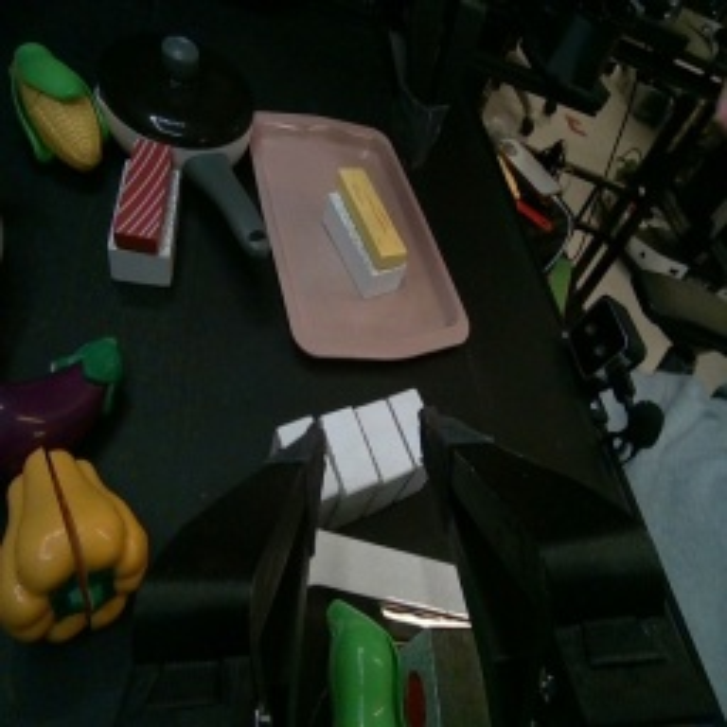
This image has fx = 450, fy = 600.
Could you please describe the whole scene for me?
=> A black gripper reaches over a dark table set with toy food and kitchenware. A pan and a tray sit toward the back, with toy vegetables along the left side. To the right, past the table's edge, there is a cluttered floor with equipment and a pale blue cloth.
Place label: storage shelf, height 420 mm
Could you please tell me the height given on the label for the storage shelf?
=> The label gives a height of 420 mm.
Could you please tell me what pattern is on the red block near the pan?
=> It has white diagonal stripes.
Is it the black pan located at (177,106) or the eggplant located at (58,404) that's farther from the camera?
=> The black pan
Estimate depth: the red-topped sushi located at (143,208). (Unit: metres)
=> 0.243 m
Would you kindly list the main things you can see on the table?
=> There is a toy corn cob, a lidded pan, a pink tray, toy sushi pieces, an eggplant, a yellow pepper, white blocks and a green toy item.
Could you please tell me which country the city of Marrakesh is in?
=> Morocco
